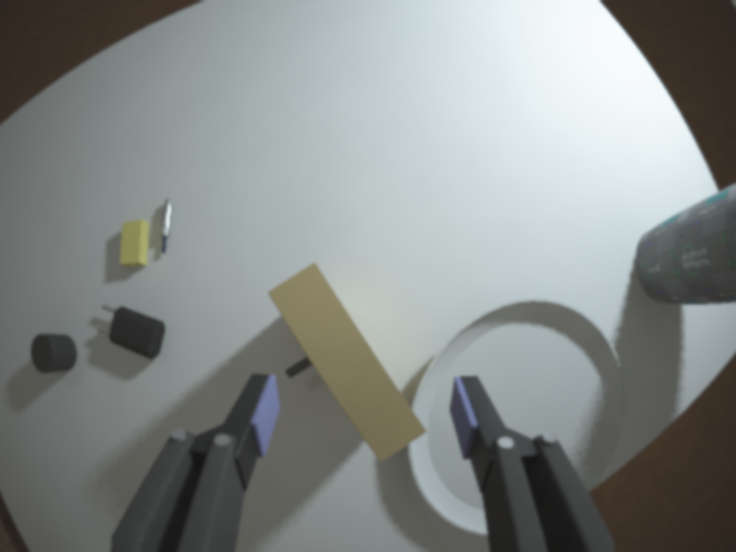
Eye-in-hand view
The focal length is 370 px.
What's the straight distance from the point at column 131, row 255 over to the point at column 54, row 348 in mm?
106 mm.
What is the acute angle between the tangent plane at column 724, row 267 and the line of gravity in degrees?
1°.
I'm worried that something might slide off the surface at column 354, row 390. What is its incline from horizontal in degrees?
0°.
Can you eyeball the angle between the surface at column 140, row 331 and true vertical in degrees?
89°.
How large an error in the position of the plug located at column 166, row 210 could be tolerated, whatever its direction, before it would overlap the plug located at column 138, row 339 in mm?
51 mm.
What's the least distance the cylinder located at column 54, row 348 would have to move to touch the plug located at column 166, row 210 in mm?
123 mm.
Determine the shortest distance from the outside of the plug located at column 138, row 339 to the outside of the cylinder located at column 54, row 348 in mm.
37 mm.
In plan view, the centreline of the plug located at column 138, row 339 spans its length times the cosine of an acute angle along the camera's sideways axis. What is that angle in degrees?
14°.
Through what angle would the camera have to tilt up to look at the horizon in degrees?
81°.
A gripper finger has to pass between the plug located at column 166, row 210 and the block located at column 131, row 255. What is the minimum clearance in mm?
15 mm.
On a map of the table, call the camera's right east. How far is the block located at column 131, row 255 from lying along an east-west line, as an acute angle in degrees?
85°.
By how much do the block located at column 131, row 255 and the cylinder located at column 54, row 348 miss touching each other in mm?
88 mm.
